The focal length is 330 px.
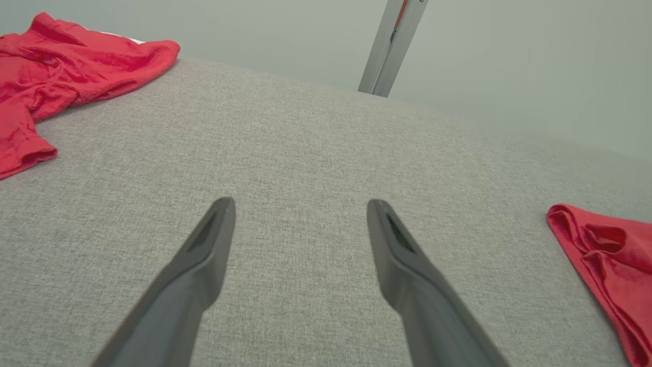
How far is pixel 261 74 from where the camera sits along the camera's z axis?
0.419 m

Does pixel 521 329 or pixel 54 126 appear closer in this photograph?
pixel 521 329

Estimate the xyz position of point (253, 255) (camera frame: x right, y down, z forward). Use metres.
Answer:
(-0.045, 0.044, 0.196)

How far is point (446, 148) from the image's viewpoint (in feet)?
1.215

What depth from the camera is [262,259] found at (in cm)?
19.7

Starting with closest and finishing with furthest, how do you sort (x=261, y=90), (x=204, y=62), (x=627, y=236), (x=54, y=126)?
(x=54, y=126)
(x=627, y=236)
(x=261, y=90)
(x=204, y=62)

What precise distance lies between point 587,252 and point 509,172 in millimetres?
112

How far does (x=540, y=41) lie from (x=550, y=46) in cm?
2.9

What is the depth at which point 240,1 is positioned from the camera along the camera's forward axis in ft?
2.146

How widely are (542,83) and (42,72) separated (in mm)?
934

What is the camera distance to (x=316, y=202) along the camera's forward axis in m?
0.246

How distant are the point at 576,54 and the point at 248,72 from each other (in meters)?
0.755

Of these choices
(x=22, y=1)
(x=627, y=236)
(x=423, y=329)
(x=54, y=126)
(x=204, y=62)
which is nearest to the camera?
(x=423, y=329)

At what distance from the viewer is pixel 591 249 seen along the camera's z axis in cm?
27.7

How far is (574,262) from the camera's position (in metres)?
0.271

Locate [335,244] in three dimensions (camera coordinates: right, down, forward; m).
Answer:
(0.006, 0.041, 0.221)

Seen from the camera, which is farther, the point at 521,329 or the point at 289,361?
the point at 521,329

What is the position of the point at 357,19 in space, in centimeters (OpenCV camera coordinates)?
(6.4, -34.2, 69.4)

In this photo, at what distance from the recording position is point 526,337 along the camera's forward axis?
0.211 metres

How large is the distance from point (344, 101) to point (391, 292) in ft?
1.160

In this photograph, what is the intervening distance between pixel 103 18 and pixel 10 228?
0.685 meters

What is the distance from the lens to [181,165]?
0.238 metres

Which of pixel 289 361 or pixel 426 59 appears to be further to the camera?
pixel 426 59
